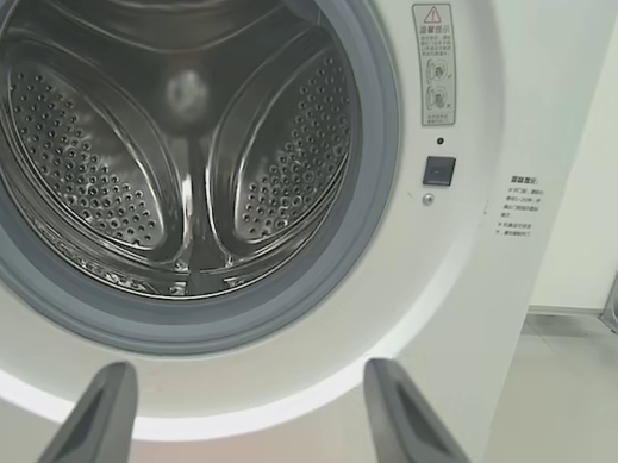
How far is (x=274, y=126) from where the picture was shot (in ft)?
1.310

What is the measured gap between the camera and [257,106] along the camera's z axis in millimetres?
392

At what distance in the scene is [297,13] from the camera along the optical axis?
36.3 cm

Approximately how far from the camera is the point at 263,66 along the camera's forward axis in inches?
14.97

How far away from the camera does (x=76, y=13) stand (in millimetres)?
342
